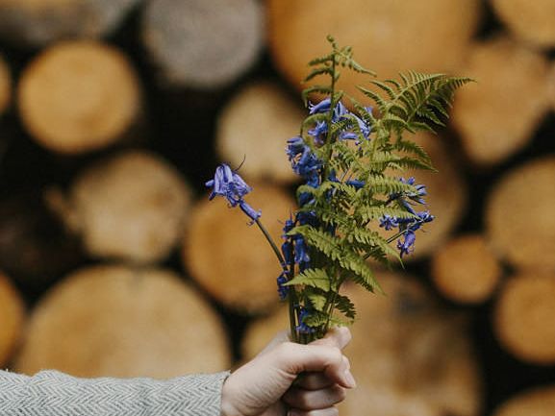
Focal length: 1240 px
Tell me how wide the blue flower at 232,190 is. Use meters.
0.026 meters
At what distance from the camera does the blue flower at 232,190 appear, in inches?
33.6 inches
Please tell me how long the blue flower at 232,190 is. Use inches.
1.7 inches
